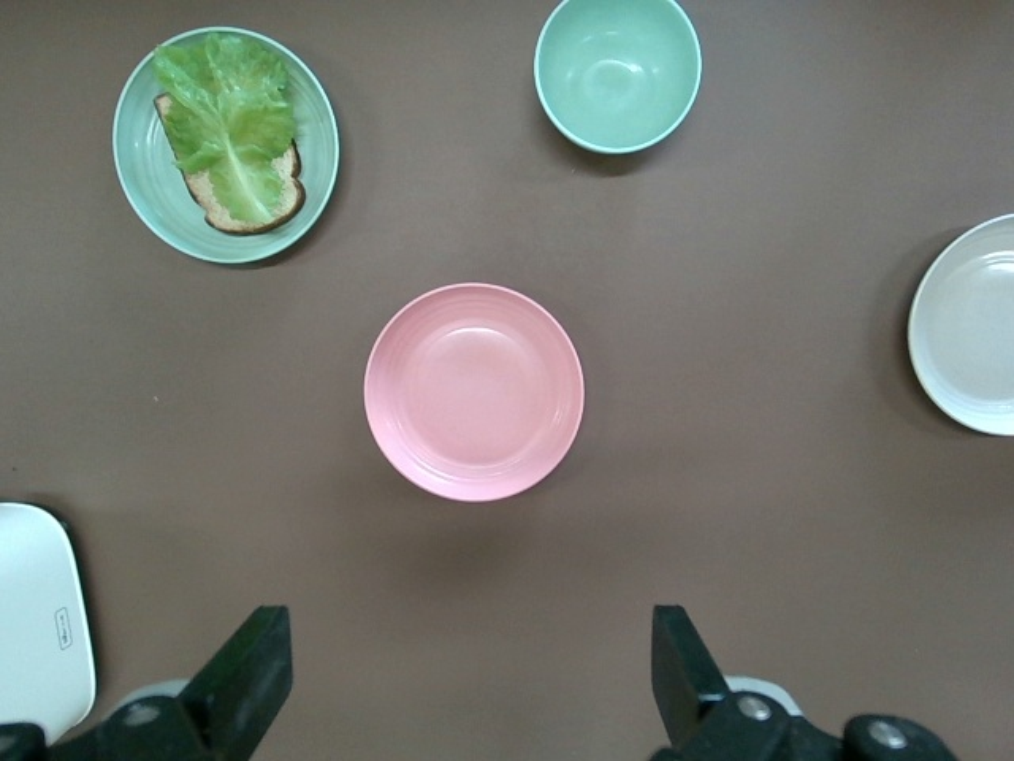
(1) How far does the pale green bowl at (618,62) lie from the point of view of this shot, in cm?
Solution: Roughly 52.7 cm.
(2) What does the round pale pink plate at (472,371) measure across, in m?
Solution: Maybe 0.196 m.
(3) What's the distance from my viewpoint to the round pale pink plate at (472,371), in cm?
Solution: That's 57.0 cm.
